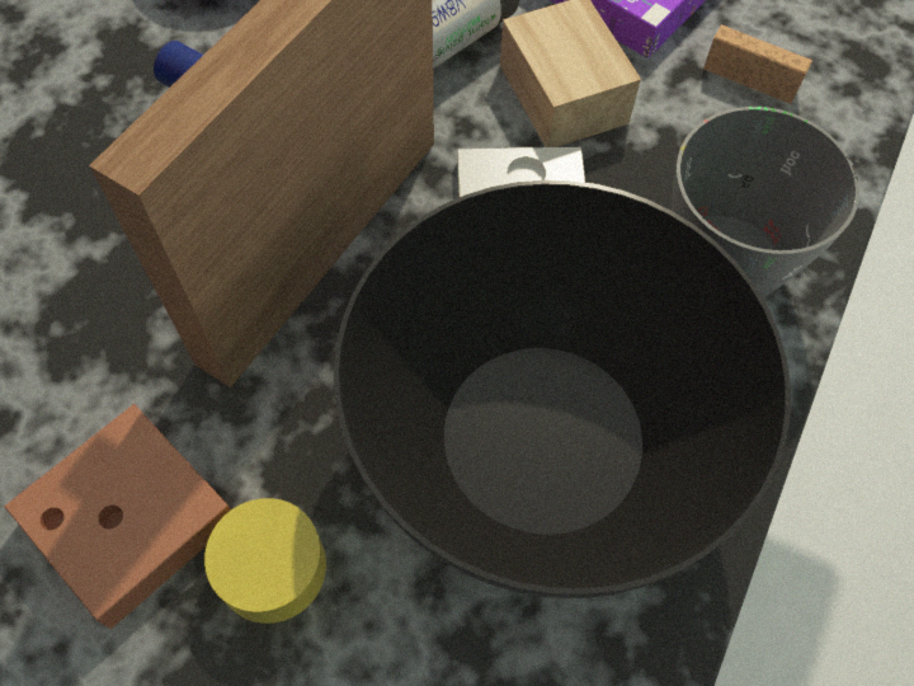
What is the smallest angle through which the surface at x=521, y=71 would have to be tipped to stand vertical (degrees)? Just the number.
0
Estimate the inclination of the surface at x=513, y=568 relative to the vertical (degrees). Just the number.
33
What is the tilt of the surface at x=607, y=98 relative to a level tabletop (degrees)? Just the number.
90
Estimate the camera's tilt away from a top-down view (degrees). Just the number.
27
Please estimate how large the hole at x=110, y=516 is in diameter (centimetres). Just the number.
1.1
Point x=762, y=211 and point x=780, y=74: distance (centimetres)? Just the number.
9.4
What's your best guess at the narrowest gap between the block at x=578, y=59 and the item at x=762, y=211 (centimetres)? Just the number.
6.5
